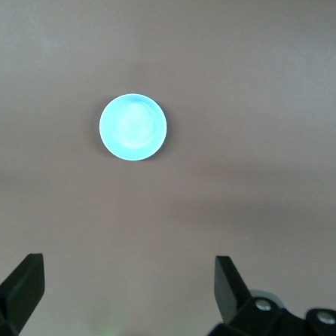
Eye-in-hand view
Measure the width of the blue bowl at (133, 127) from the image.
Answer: roughly 12.4 centimetres
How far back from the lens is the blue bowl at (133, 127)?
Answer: roughly 56.0 centimetres
